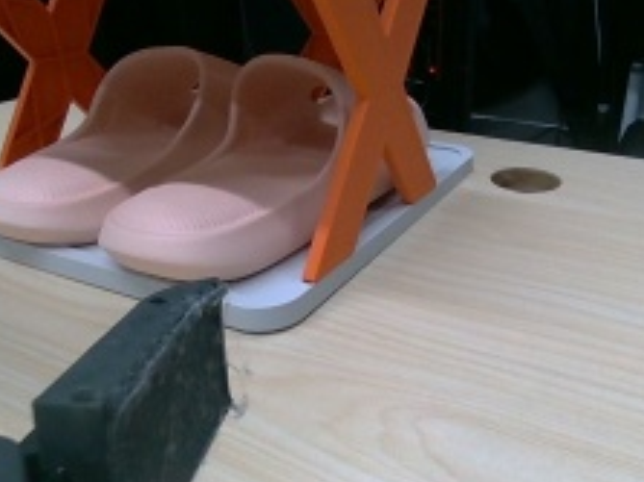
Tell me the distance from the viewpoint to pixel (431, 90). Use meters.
2.027 m.
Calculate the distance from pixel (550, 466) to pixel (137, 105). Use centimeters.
35.3 cm.
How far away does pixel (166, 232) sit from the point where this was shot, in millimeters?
289 mm.
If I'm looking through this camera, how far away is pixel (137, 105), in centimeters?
44.1 cm.
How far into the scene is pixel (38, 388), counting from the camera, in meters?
0.259 m.
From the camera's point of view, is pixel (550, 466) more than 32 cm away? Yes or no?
No.
